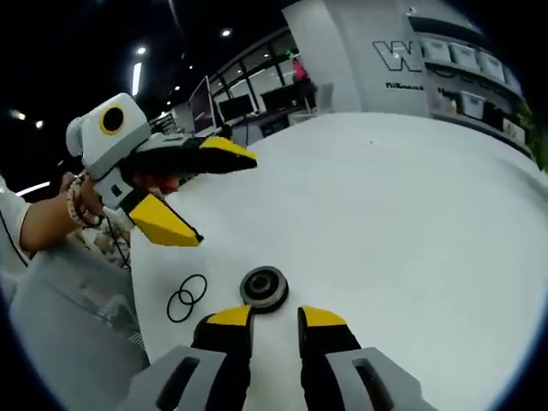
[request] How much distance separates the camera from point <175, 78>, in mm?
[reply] 2731 mm.
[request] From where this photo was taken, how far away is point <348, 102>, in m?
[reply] 1.750 m.
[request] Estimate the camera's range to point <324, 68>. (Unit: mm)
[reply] 1638 mm.
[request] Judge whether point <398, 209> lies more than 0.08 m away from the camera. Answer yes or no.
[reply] Yes.
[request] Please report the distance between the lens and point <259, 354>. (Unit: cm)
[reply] 11.4 cm.
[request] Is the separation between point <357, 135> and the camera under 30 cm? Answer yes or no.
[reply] No.
